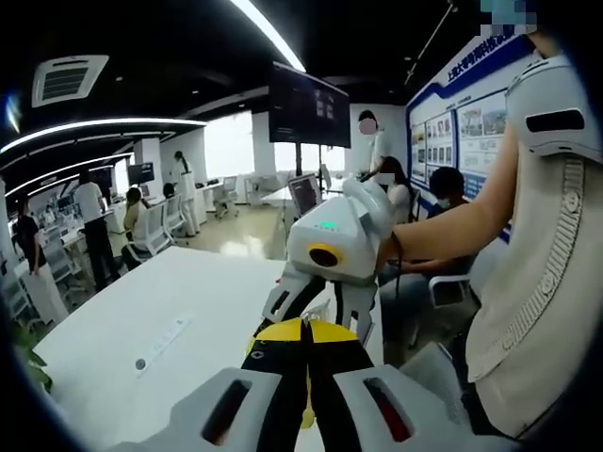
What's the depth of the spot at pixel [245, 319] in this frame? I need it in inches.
I'd estimate 21.2in.
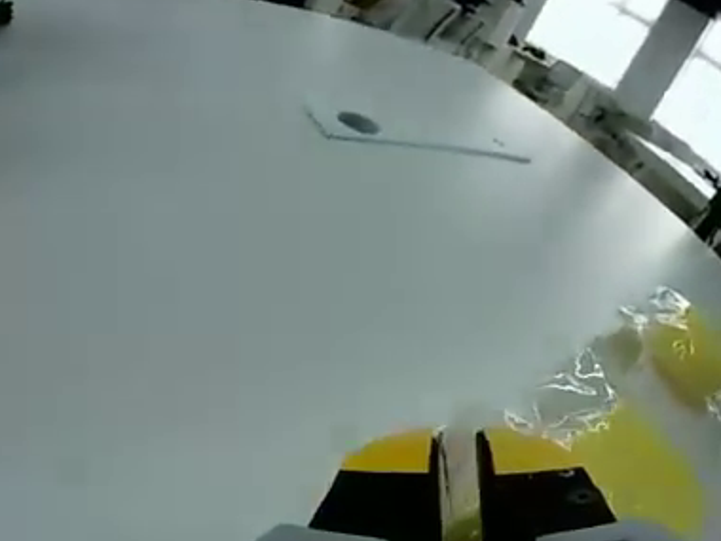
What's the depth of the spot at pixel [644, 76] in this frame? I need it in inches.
I'd estimate 141.4in.
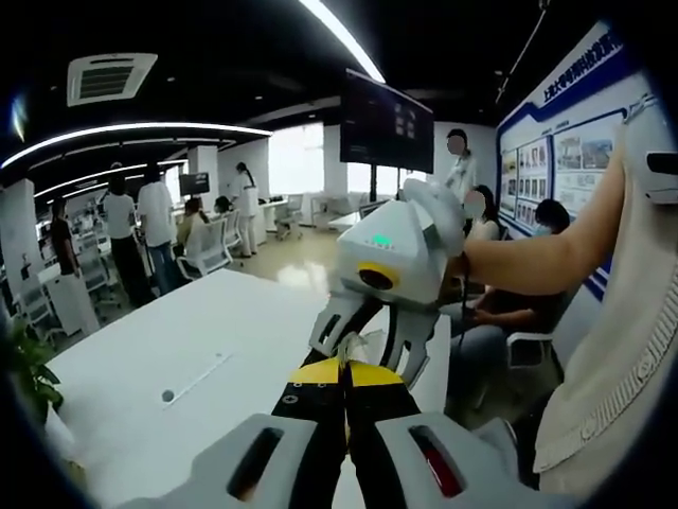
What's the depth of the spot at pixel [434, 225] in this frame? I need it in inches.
I'd estimate 4.9in.
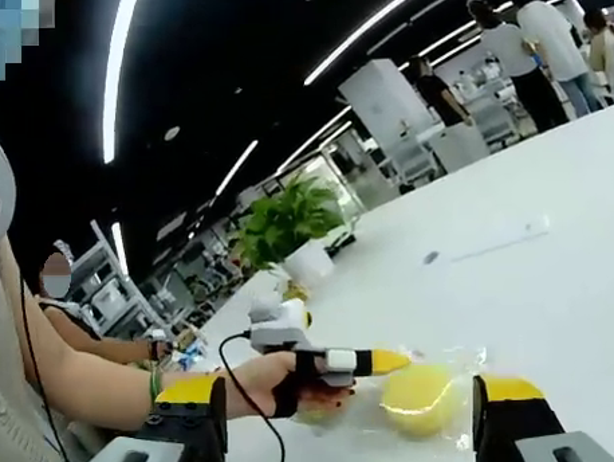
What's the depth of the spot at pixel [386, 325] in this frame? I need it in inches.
I'd estimate 17.3in.
